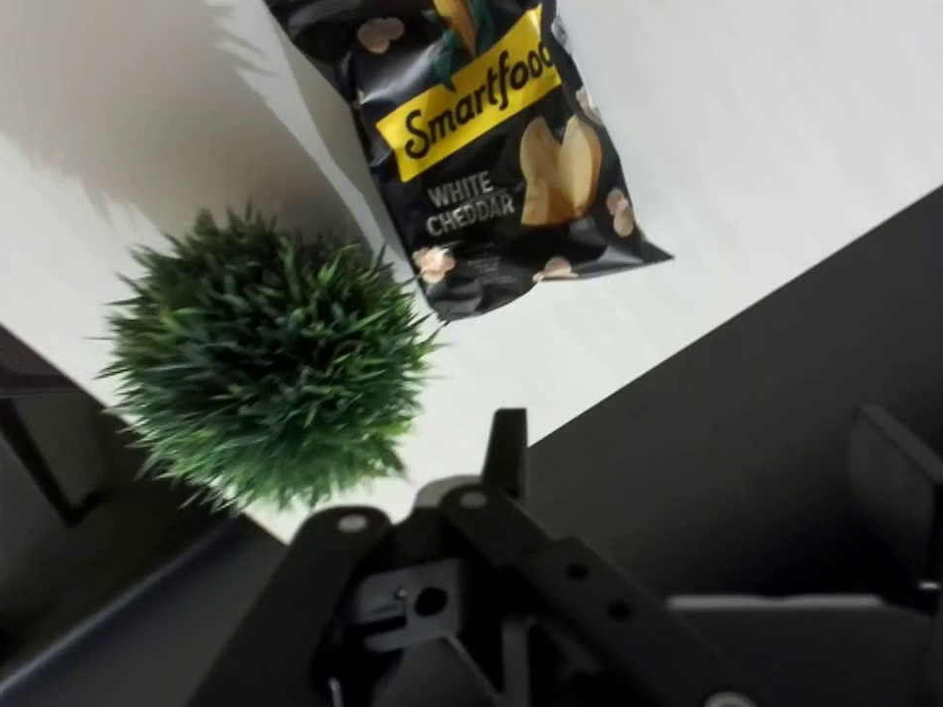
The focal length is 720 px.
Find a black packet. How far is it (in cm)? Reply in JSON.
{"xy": [484, 158], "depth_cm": 30.9}
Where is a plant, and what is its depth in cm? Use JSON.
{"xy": [268, 354], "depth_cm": 27.5}
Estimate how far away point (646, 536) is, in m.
0.46
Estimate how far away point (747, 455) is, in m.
0.42
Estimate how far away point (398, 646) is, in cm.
11.6
